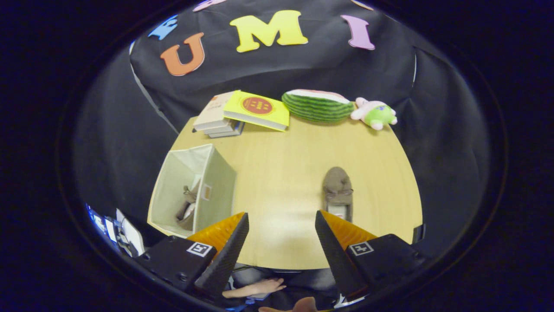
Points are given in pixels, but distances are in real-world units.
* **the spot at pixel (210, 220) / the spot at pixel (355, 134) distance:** 58 cm
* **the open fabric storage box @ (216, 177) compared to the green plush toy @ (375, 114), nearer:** the open fabric storage box
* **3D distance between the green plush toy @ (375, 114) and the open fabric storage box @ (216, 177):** 59 cm
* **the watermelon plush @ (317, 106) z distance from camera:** 46 cm
